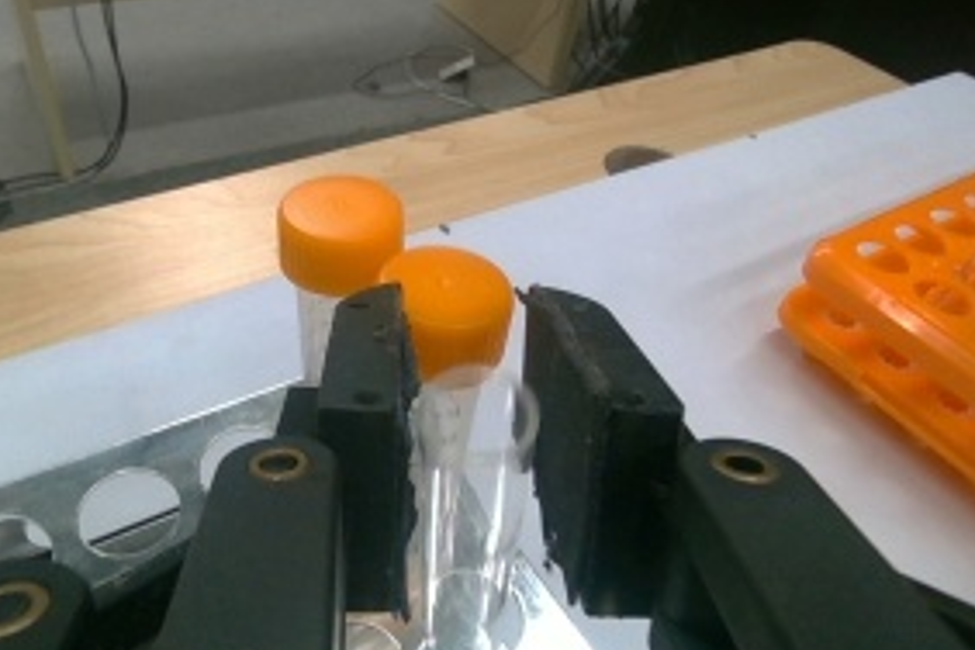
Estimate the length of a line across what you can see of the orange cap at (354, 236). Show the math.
True size ≈ 1.8 cm
Opposite edges: (278, 236), (402, 236)
Apparent size = 402 - 278 = 124 px
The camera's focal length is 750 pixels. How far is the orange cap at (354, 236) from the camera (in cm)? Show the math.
Depth = focal length · true size / apparent size = 750 · 1.8 / 124 = 10.9 cm
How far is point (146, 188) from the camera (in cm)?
147.7
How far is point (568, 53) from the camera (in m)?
1.797
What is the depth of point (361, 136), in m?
1.664
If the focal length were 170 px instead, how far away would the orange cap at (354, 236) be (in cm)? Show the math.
Depth = focal length · true size / apparent size = 170 · 1.8 / 124 = 2.5 cm
